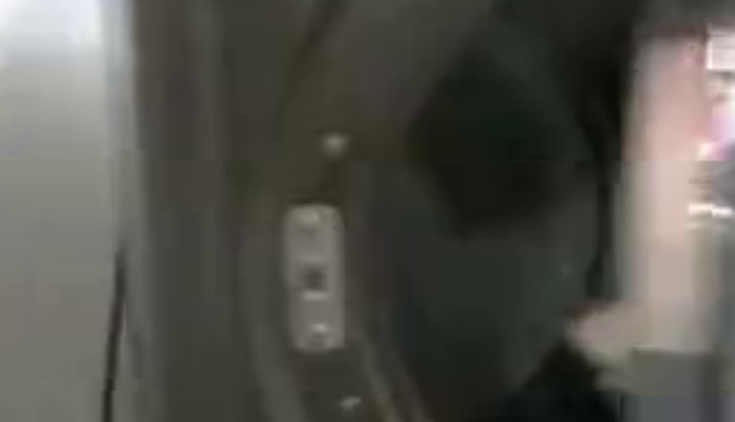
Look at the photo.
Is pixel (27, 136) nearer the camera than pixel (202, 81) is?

No

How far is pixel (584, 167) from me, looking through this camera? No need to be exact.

Close to 0.67 metres.

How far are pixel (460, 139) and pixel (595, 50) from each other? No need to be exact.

Somewhere around 0.11 metres.

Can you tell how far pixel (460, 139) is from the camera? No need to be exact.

About 0.64 metres.

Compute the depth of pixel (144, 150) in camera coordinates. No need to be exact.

Around 0.59 metres.

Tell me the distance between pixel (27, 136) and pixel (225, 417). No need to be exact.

Straight line: 0.94 metres.

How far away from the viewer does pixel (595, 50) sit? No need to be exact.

Roughly 0.65 metres.

